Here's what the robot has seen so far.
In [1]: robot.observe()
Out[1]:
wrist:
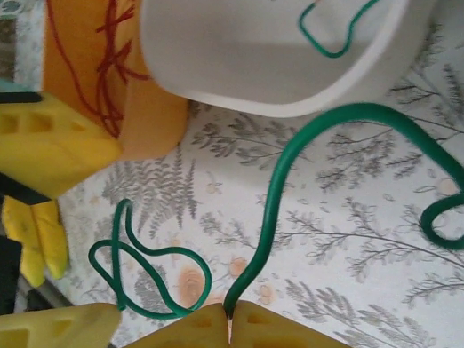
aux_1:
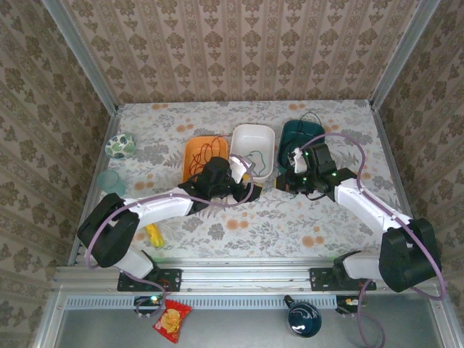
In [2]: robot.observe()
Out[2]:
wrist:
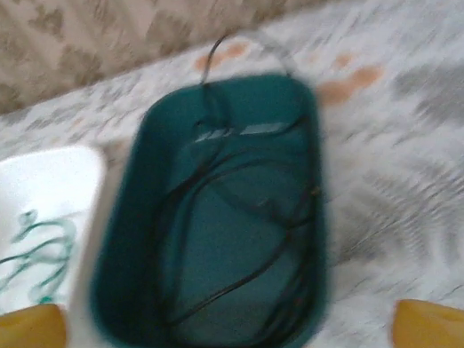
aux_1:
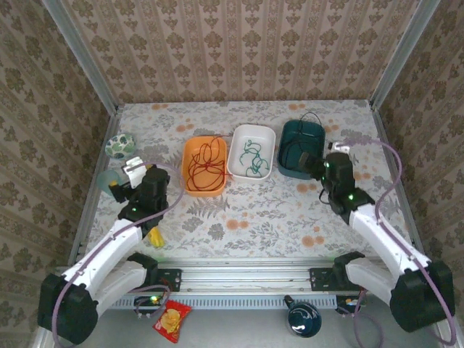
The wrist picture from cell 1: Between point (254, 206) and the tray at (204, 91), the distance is 9.3 cm.
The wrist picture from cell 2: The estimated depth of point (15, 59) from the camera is 49.1 cm.
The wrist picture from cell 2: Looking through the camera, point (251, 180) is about 33.0 cm away.
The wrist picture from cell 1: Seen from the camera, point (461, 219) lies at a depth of 16.2 cm.
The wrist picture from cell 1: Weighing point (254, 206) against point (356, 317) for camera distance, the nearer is point (356, 317).
